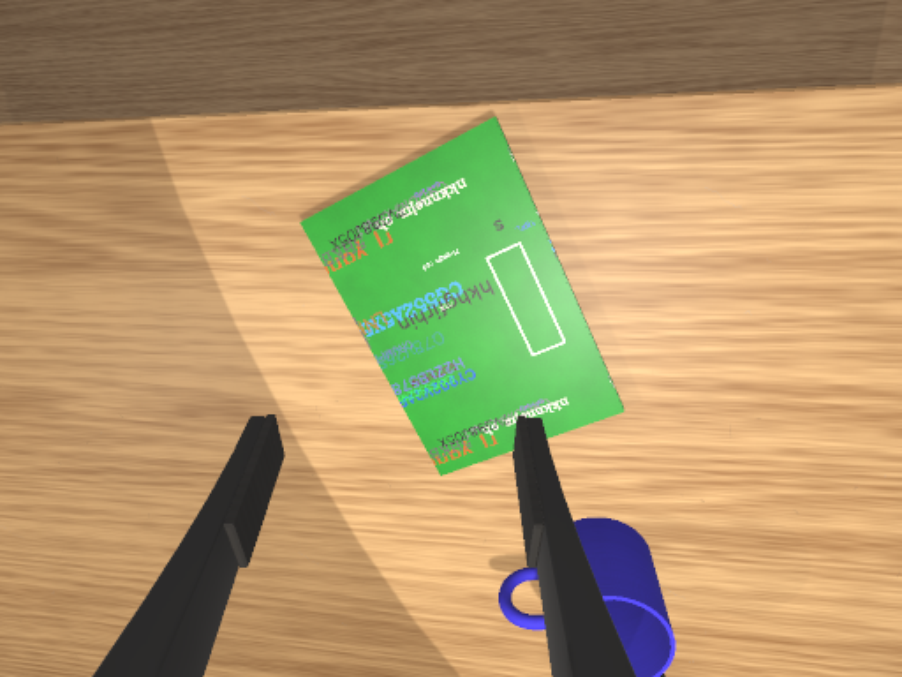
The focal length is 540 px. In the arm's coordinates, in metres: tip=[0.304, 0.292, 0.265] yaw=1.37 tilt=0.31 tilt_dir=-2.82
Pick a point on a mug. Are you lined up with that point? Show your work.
Mug: at (617, 579)
Spot straight below the gripper: (491, 242)
Offset right in the picture: about 0.097 m
Offset up in the picture: about -0.217 m
Picture right, in the arm's axes = (cos(yaw), sin(yaw)) = (cos(1.37), sin(1.37)) = (0.199, 0.980)
Picture up, in the arm's axes = (-sin(yaw), cos(yaw)) = (-0.980, 0.199)
Move = offset right * picture right + offset up * picture up = 0.097 * (0.199, 0.980) + (-0.217) * (-0.980, 0.199) = (0.232, 0.052) m
Goal = tip + move = (0.304, 0.292) + (0.232, 0.052) = (0.536, 0.344) m
Length of the move = sqrt(0.232^2 + 0.052^2) = 0.238 m
Lined up (within 0.02 m)? 0.238 >= 0.02, so no
